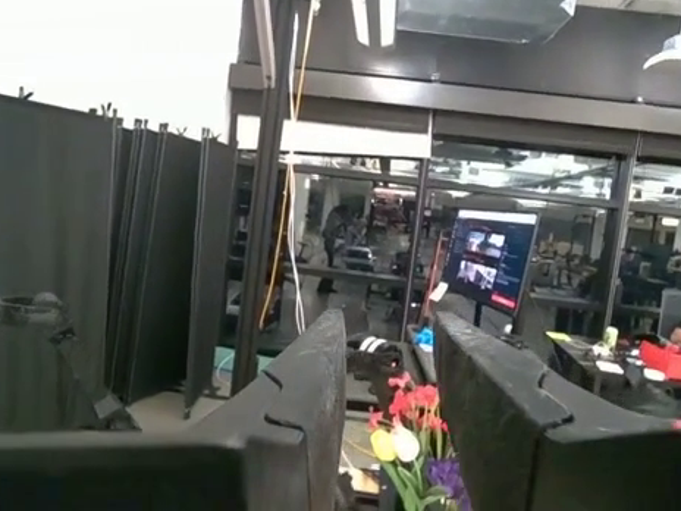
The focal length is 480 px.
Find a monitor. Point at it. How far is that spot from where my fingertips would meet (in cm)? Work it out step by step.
Where the fingertips would meet: at (397, 328), depth ≈ 10.9 cm
Monitor: at (493, 234), depth ≈ 153.6 cm
Ahead = object depth - fingertip depth = 153.6 - 10.9 = 142.7 cm
Right of the fingertips ≈ 44.9 cm
Down from the fingertips ≈ -6.1 cm
Distance = √(ahead² + right² + down²) = √(142.7² + 44.9² + (-6.1)²) = 149.7 cm
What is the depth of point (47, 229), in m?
2.193
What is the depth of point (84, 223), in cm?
235.6
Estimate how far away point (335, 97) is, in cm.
349.3
